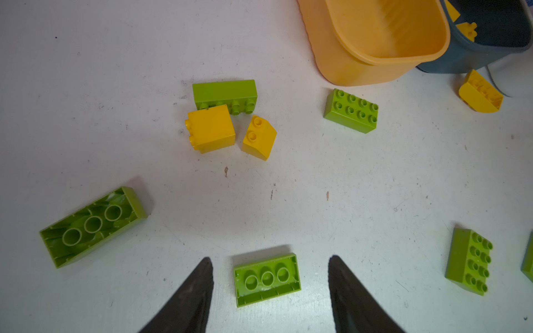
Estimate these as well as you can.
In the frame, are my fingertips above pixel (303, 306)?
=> Yes.
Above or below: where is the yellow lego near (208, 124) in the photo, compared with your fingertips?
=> Above.
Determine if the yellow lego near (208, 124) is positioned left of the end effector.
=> Yes.
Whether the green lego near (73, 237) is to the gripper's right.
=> No.
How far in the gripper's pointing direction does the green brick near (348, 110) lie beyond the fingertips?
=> ~16.8 cm.
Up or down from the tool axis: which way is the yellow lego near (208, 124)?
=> Up.
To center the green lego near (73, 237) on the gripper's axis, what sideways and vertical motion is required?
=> 16.0 cm left; 3.2 cm down.
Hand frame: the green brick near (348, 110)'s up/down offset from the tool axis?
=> 4.0 cm up.
